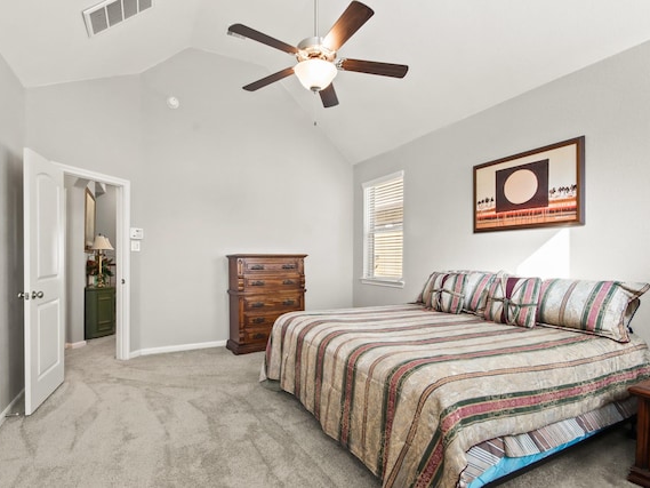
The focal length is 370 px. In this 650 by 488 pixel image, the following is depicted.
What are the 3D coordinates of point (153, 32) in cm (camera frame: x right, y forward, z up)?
(-166, 350, 204)

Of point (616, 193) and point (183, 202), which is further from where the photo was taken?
point (183, 202)

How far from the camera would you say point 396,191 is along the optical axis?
483cm

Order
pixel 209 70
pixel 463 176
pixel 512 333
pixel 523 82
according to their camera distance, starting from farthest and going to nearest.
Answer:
pixel 209 70, pixel 463 176, pixel 523 82, pixel 512 333

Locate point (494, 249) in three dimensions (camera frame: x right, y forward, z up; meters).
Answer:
(1.59, 3.53, -0.05)

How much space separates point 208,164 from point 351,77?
2.01 m

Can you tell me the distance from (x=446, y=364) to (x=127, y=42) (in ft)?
12.4

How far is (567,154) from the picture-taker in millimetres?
2969

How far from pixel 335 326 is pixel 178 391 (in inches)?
61.1

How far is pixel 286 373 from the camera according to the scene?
2.82 m

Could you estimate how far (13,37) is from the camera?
2.46m

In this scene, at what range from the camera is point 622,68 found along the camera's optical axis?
8.75ft

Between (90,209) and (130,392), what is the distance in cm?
390

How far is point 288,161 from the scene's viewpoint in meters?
5.13

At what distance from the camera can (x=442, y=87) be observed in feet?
12.0

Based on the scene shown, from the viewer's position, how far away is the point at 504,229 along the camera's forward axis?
3.41 m

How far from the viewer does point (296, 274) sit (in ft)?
15.2

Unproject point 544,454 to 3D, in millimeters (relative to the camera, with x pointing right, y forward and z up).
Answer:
(1082, 1861, -1039)

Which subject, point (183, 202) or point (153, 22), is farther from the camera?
point (183, 202)

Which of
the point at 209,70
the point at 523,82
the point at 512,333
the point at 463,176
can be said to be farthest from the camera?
the point at 209,70

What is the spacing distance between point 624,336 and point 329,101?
2675 mm

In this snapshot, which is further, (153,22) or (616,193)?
(153,22)

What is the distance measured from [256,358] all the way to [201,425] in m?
1.61
